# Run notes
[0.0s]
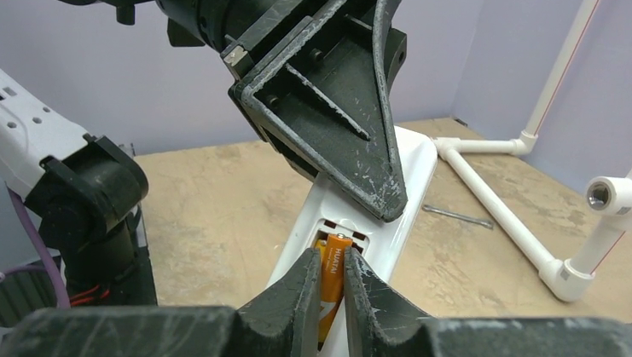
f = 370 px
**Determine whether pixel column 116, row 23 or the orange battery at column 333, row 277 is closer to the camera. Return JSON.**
{"estimate": "orange battery at column 333, row 277"}

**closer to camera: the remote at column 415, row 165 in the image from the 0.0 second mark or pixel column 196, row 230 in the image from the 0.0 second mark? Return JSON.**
{"estimate": "remote at column 415, row 165 in the image from the 0.0 second mark"}

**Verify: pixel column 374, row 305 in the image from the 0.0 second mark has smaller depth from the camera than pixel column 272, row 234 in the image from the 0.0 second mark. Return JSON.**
{"estimate": true}

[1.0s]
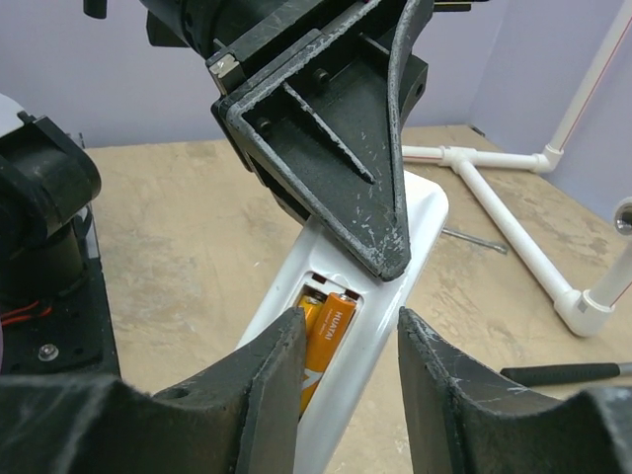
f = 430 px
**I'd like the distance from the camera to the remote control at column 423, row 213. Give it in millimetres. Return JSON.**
{"estimate_mm": 161}

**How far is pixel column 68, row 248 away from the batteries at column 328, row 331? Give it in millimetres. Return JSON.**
{"estimate_mm": 312}

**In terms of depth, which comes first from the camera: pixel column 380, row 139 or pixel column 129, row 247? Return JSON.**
{"estimate": "pixel column 380, row 139"}

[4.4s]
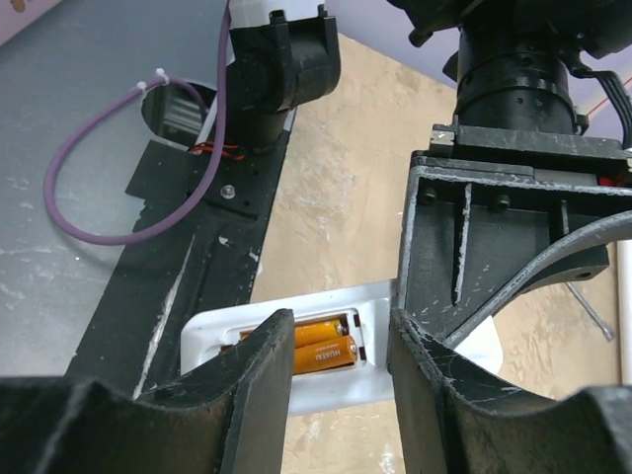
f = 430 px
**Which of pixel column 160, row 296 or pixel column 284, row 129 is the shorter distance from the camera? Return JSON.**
{"estimate": "pixel column 160, row 296"}

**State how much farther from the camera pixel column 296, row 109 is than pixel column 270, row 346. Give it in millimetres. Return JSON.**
{"estimate_mm": 413}

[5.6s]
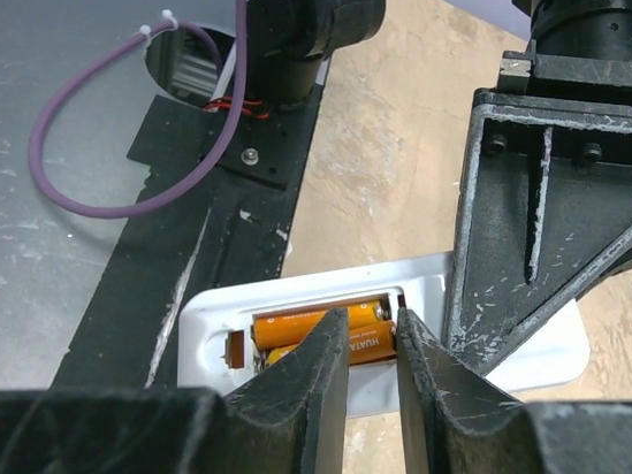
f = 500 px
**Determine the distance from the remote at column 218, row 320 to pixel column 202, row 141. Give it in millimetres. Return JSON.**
{"estimate_mm": 259}

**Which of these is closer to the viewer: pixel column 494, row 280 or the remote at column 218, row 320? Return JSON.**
{"estimate": "pixel column 494, row 280"}

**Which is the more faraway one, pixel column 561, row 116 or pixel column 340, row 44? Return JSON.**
{"estimate": "pixel column 340, row 44"}

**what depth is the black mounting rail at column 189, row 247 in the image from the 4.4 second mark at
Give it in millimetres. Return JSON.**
{"estimate_mm": 378}

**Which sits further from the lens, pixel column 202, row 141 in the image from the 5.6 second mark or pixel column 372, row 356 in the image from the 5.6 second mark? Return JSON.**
{"estimate": "pixel column 202, row 141 in the image from the 5.6 second mark"}

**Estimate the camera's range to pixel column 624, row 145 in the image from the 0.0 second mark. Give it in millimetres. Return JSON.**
{"estimate_mm": 589}

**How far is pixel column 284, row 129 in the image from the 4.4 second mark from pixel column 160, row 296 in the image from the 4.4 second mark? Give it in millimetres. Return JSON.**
{"estimate_mm": 235}

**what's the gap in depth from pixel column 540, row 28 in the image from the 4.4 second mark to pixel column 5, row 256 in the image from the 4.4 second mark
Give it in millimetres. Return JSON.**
{"estimate_mm": 119}

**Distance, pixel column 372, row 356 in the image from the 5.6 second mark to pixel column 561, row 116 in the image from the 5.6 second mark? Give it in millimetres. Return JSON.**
{"estimate_mm": 94}

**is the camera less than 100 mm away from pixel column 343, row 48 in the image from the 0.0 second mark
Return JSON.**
{"estimate": false}

